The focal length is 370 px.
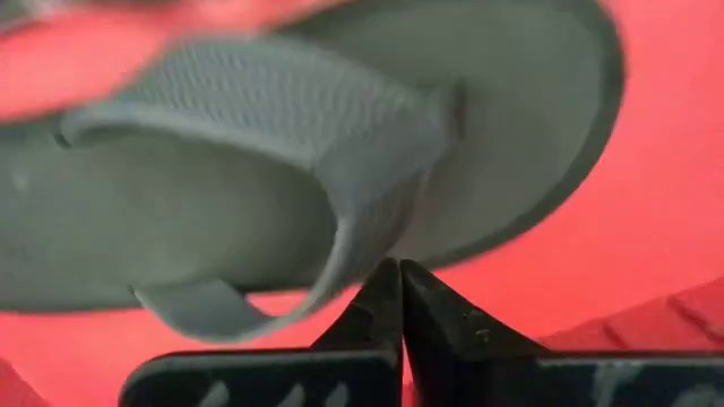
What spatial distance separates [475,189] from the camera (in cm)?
15.5

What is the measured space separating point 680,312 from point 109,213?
0.841 feet

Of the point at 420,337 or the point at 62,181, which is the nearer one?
the point at 420,337

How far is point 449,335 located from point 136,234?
0.152 m

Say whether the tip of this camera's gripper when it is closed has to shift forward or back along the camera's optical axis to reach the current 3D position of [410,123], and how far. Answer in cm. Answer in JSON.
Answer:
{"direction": "forward", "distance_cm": 2.5}

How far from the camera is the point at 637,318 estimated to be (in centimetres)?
16.8

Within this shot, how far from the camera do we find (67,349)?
0.607ft

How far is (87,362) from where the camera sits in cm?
18.7

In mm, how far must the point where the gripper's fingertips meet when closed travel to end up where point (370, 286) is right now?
27

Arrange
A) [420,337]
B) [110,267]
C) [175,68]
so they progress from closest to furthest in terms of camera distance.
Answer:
[420,337], [175,68], [110,267]

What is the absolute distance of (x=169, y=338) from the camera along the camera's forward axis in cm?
18.2

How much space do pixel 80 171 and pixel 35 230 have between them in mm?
36

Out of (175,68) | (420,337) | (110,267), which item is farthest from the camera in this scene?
(110,267)

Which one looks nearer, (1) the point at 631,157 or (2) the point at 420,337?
(2) the point at 420,337

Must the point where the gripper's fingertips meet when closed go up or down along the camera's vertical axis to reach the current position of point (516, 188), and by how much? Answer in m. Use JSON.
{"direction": "up", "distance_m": 0.027}

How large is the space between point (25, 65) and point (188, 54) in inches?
2.69

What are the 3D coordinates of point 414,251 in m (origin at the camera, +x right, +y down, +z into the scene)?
(0.022, 0.020, 0.164)

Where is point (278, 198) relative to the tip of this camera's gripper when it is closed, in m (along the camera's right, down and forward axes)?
(-0.046, -0.023, 0.044)

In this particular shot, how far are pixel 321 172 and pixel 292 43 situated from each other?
58 millimetres

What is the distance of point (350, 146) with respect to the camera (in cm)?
11.6

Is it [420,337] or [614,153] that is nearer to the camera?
[420,337]

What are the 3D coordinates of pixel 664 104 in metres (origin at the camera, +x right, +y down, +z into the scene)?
(0.118, -0.041, 0.143)

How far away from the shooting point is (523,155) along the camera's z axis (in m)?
0.150

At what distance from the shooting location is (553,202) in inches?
6.20

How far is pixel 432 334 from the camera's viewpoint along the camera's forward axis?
7.2cm

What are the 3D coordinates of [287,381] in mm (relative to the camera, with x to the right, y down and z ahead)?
(-8, 17, 36)

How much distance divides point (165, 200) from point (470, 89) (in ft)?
0.436
